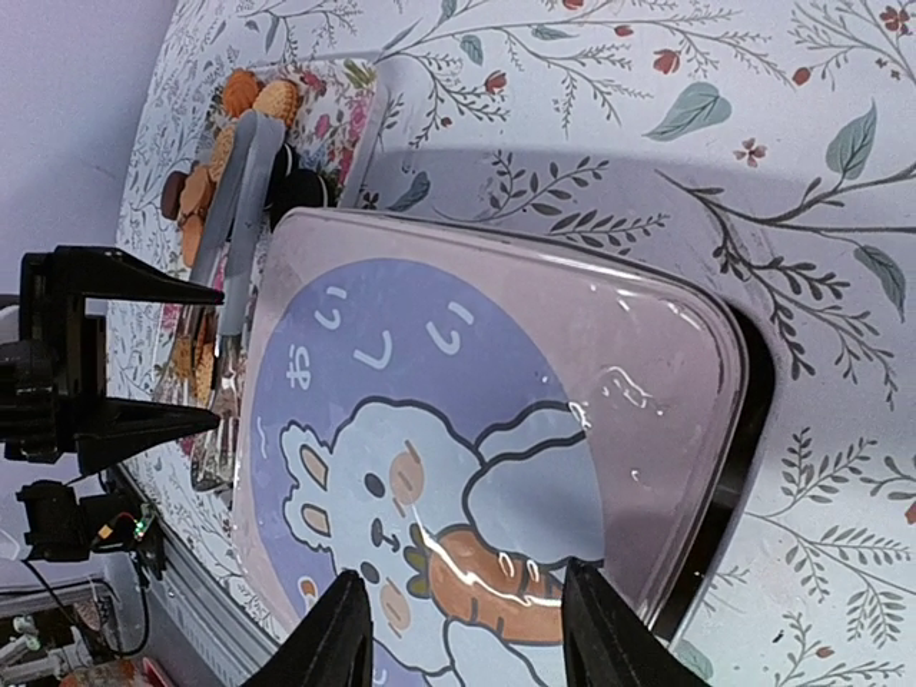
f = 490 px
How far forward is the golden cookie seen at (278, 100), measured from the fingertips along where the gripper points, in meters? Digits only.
0.252
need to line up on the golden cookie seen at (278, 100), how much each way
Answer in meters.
0.117 to the left; 0.110 up
